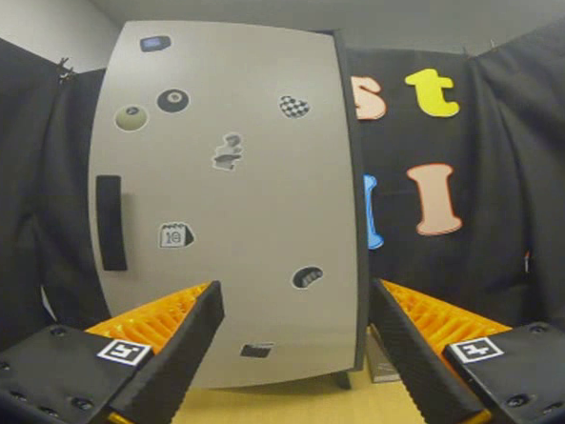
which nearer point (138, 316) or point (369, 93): point (138, 316)
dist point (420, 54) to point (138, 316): 1384 millimeters
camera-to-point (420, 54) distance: 1059 millimeters
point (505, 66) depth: 843 millimeters
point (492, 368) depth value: 62 millimeters
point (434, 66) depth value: 1043 millimeters
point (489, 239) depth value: 949 millimeters
